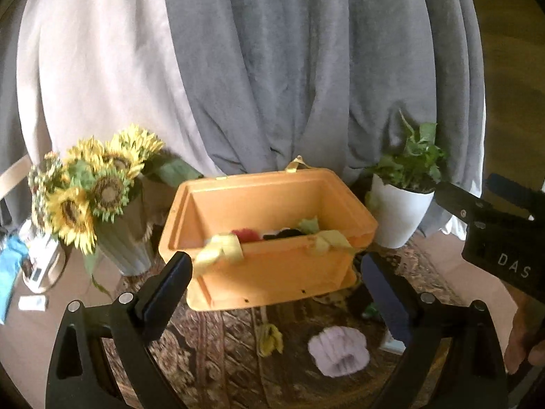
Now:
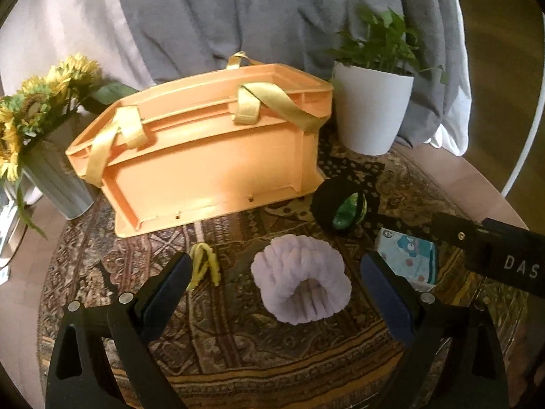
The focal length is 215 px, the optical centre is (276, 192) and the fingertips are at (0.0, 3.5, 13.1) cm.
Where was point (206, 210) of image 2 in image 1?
[270, 298]
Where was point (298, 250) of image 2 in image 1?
[343, 338]
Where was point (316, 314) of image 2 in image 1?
[346, 371]
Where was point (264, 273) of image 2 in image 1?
[321, 351]
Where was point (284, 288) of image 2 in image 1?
[334, 360]
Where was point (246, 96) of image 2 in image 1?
[322, 242]
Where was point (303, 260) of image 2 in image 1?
[346, 345]
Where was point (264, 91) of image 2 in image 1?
[334, 238]
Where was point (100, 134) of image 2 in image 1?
[203, 250]
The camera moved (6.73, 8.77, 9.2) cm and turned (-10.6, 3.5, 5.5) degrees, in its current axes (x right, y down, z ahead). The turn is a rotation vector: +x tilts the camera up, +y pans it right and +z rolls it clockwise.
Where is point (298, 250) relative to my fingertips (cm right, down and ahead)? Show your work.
In image 1: (343, 338)
Lens distortion: too large to triangulate
Depth ≈ 15.3 cm
Right of the camera = (x − centre x) × depth / focal length = (298 − 276) × 15.3 / 215 = 1.6 cm
Down from the camera = (y − centre y) × depth / focal length = (250 − 192) × 15.3 / 215 = 4.1 cm
From the fingertips = (right, down, depth) − fingertips = (1.6, 4.1, 15.3) − (0.0, 3.5, 13.1) = (1.6, 0.6, 2.2) cm
Between the fingers? no
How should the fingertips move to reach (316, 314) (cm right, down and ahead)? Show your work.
In image 1: (346, 371)
Lens distortion: too large to triangulate
Depth ≈ 15.9 cm
Right of the camera ≈ 3.4 cm
Down from the camera ≈ 10.3 cm
From the fingertips = (right, down, depth) − fingertips = (3.4, 10.3, 15.9) − (0.0, 3.5, 13.1) = (3.4, 6.8, 2.8) cm
Between the fingers? no
